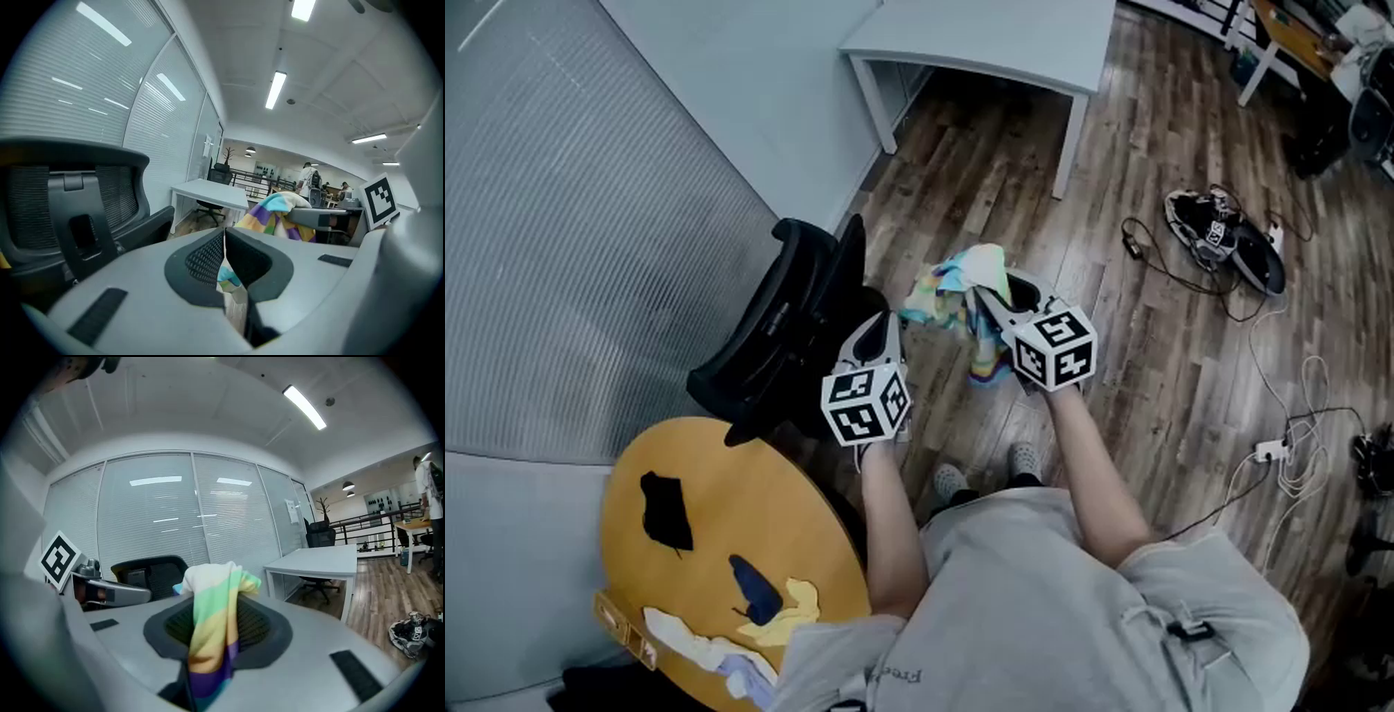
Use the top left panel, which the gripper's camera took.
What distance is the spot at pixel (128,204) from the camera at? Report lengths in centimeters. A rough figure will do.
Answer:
I'd say 18 centimeters.
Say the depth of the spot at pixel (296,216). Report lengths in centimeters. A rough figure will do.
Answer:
I'd estimate 14 centimeters.
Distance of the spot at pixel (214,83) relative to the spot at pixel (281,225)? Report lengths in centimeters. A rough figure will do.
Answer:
Best guess: 238 centimeters.
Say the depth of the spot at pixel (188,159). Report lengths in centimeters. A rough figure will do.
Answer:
The depth is 155 centimeters.
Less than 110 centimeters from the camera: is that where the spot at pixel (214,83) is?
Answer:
No
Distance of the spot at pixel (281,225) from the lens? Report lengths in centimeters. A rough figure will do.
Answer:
About 15 centimeters from the camera.
